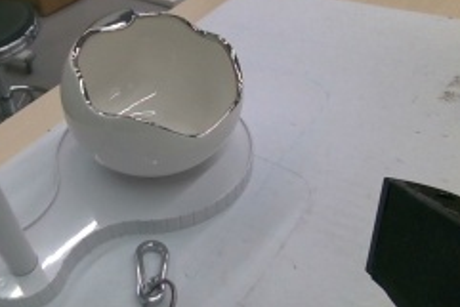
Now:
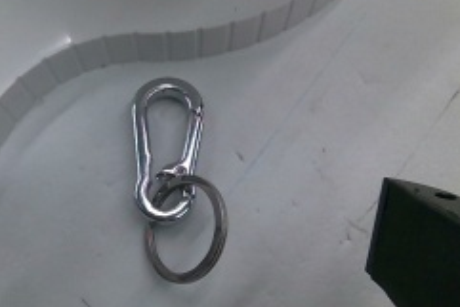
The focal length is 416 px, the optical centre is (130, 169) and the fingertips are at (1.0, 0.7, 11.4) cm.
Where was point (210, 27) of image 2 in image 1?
[171, 218]
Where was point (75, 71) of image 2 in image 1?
[108, 237]
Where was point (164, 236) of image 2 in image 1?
out of view
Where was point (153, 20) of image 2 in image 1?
[144, 214]
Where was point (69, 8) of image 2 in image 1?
[105, 208]
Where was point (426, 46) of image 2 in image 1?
[269, 226]
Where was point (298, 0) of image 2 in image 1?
[209, 207]
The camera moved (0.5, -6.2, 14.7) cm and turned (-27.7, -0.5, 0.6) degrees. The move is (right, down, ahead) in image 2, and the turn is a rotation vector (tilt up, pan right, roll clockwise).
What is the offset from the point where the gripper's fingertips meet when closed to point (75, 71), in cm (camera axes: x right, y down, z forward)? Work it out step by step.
In image 1: (108, 237)
Lens distortion: small
Without the rotation = (108, 237) rotated by (27.7, 0.5, -0.6) degrees = (111, 31)
Parallax in y = 31 - 71 = -40 px
Pixels from centre = 31 - 169 = -138 px
Depth = (focal length × move down - pixels from centre × move ahead) / parallax = (416 × (-6.2) - (-138) × 14.7) / (-40) = (-2579.2 - (-2028.6)) / (-40) = -550.6 / (-40) = 13.8 cm
Right of the camera = (x - centre x) × depth / focal length = (75 - 130) × 13.8 / 416 = -1.8 cm
Down from the camera = (y - centre y) × depth / focal length = (71 - 169) × 13.8 / 416 = -3.3 cm
Offset = (right, down, depth) - fingertips = (-1.8, -3.3, 13.8) - (1.0, 0.7, 11.4) = (-2.8, -4.0, 2.4) cm
If I closed now, would that point be between the fingertips? no
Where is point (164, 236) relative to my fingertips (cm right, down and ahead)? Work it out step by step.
In image 1: out of view, so can't triangulate
Estimated depth ≈ 12.6 cm
Right of the camera = (x - centre x) × depth / focal length = (164 - 130) × 12.6 / 416 = 1.0 cm
Down from the camera = (y - centre y) × depth / focal length = (236 - 169) × 12.6 / 416 = 2.0 cm
Offset = (right, down, depth) - fingertips = (1.0, 2.0, 12.6) - (1.0, 0.7, 11.4) = (0.0, 1.3, 1.2) cm
If I closed now, would that point be between the fingertips? maybe
